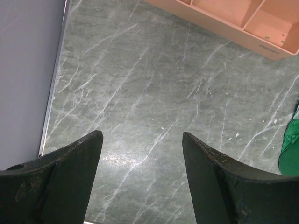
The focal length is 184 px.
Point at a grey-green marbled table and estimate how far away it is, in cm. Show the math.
Location: (140, 70)
Edges: (52, 98), (281, 142)
Size in pixels = √((281 − 52)² + (142 − 98)²) = 233 px
True size ≈ 39.2 cm
Depth = focal length × true size ÷ size in pixels = 184 × 39.2 ÷ 233 = 31.0 cm
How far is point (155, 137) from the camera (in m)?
0.306
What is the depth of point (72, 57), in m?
0.291
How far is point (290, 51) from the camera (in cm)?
26.3
